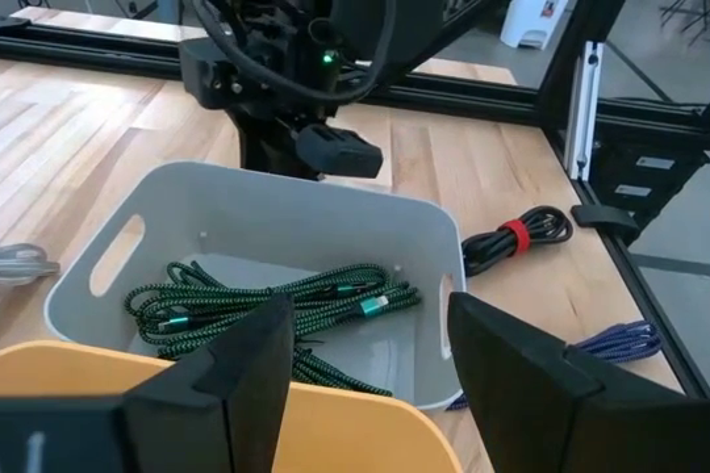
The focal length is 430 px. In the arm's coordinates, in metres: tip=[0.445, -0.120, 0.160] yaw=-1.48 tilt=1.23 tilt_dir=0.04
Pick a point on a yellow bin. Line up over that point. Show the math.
Yellow bin: pixel (351, 431)
Spot straight below the gripper: below the picture
Gap right in the picture ≈ 0.010 m
Gap up in the picture ≈ 0.017 m
Picture right, in the arm's axes = (cos(yaw), sin(yaw)) = (cos(-1.48), sin(-1.48)) = (0.091, -0.996)
Picture up, in the arm's axes = (-sin(yaw), cos(yaw)) = (0.996, 0.091)
Move = gap right · picture right + gap up · picture up = 0.010 · (0.091, -0.996) + 0.017 · (0.996, 0.091) = (0.018, -0.008) m
Goal = tip + move = (0.445, -0.120) + (0.018, -0.008) = (0.463, -0.128) m
Distance to move = √(0.018² + (-0.008)²) = 0.01970 m
Lined up before the move (within 0.02 m)? 0.01970 < 0.02, so yes
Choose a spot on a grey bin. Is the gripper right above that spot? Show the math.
Grey bin: pixel (272, 229)
Spot straight below the gripper: below the picture
Gap right in the picture ≈ -0.041 m
Gap up in the picture ≈ 0.163 m
Picture right, in the arm's axes = (cos(yaw), sin(yaw)) = (cos(-1.48), sin(-1.48)) = (0.091, -0.996)
Picture up, in the arm's axes = (-sin(yaw), cos(yaw)) = (0.996, 0.091)
Move = gap right · picture right + gap up · picture up = -0.041 · (0.091, -0.996) + 0.163 · (0.996, 0.091) = (0.159, 0.056) m
Goal = tip + move = (0.445, -0.120) + (0.159, 0.056) = (0.604, -0.064) m
Distance to move = √(0.159² + 0.056²) = 0.169 m
Lined up (within 0.02 m)? 0.169 ≥ 0.02, so no
